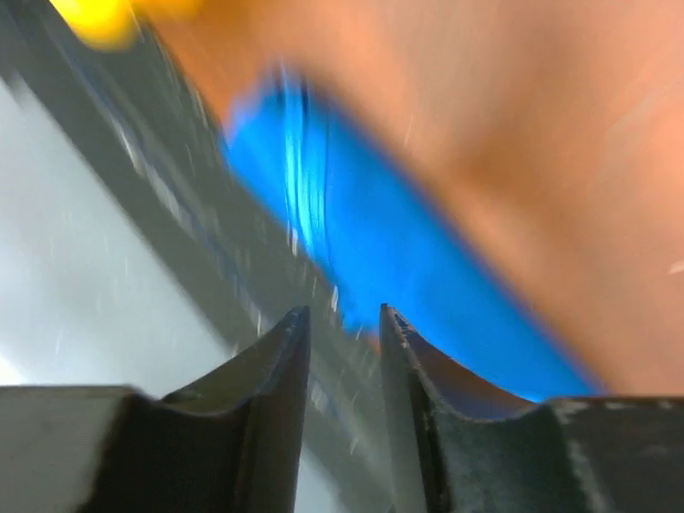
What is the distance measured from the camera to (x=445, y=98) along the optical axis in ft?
0.616

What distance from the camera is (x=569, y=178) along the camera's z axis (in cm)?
18.0

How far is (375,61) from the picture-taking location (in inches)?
7.64

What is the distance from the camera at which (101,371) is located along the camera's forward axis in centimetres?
41.8

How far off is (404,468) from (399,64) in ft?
0.543

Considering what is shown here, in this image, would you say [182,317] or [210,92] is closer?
[210,92]

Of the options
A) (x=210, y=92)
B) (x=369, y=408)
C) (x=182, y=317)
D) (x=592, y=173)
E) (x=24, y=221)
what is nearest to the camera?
(x=592, y=173)

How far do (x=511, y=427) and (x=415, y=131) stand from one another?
179mm

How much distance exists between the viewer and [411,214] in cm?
20.2

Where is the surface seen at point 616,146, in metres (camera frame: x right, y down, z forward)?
(0.107, -0.043, 0.167)

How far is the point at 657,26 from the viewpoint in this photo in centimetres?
14.8

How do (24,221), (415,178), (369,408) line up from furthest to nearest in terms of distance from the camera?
(24,221)
(369,408)
(415,178)

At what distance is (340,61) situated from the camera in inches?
7.90

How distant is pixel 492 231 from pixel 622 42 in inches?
3.40

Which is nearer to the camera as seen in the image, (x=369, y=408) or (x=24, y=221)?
(x=369, y=408)

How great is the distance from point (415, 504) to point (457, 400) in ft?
0.065

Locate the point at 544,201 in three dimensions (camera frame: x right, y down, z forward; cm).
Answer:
(8.8, -2.4, 18.7)

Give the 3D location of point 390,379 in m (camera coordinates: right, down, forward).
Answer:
(0.012, 0.030, 0.105)

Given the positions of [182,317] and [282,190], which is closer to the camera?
[282,190]

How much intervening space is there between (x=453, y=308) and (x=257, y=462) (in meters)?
0.164

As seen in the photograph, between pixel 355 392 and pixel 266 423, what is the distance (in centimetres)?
22.8

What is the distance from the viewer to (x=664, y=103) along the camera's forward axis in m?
0.156

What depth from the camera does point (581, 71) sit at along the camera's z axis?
0.533 feet
